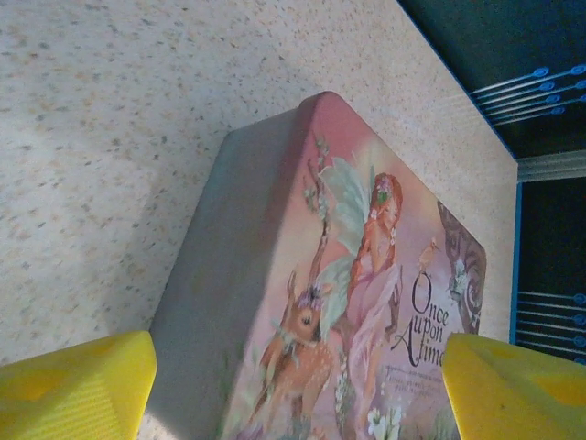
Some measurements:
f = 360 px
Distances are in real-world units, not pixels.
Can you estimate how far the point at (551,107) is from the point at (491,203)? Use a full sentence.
A straight line from the point at (491,203) to the point at (551,107) would be 17.8 cm long.
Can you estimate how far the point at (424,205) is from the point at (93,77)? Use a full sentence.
A straight line from the point at (93,77) to the point at (424,205) would be 20.9 cm long.
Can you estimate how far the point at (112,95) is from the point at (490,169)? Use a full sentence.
A straight line from the point at (490,169) to the point at (112,95) would be 58.6 cm long.
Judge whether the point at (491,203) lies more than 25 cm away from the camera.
Yes
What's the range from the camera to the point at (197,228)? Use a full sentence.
From the viewpoint of this photo, the point at (197,228) is 20.7 cm away.
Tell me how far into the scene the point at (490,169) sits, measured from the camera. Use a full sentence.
The range from the camera to the point at (490,169) is 59.0 cm.
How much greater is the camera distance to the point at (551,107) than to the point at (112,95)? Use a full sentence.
The difference in camera distance, the point at (551,107) minus the point at (112,95), is 38.0 cm.
